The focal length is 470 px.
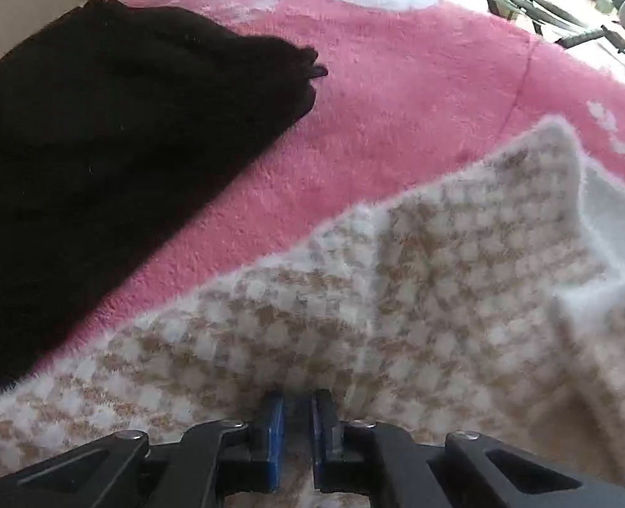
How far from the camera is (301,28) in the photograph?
29.0 centimetres

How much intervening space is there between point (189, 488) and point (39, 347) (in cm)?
10.8

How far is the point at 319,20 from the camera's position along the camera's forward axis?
301 millimetres

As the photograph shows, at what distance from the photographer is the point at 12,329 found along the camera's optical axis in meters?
0.140

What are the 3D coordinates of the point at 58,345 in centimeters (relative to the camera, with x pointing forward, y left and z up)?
(14.6, 9.0, -3.1)

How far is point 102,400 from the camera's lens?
5.02 inches

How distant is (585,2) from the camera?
1.862m

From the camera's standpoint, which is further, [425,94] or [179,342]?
[425,94]

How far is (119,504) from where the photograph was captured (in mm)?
63

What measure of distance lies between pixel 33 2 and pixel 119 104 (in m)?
0.973

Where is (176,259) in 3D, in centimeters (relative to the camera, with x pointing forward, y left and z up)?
(17.5, 5.2, -0.2)

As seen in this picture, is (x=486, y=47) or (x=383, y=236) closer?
(x=383, y=236)

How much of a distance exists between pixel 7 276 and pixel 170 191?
0.239 feet

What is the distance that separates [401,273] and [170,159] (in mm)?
106

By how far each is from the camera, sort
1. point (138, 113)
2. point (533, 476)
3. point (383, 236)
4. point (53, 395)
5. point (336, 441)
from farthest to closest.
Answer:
point (138, 113)
point (383, 236)
point (53, 395)
point (336, 441)
point (533, 476)

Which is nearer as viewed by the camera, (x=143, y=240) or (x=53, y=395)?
(x=53, y=395)

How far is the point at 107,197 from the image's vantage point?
0.174 meters

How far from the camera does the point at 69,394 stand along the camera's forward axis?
0.413ft

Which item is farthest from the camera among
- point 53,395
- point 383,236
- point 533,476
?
point 383,236

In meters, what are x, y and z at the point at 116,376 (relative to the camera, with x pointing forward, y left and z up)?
(0.132, 0.060, -0.037)

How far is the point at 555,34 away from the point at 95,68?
46.04 inches

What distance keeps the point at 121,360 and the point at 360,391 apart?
7.5cm

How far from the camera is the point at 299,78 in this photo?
223mm
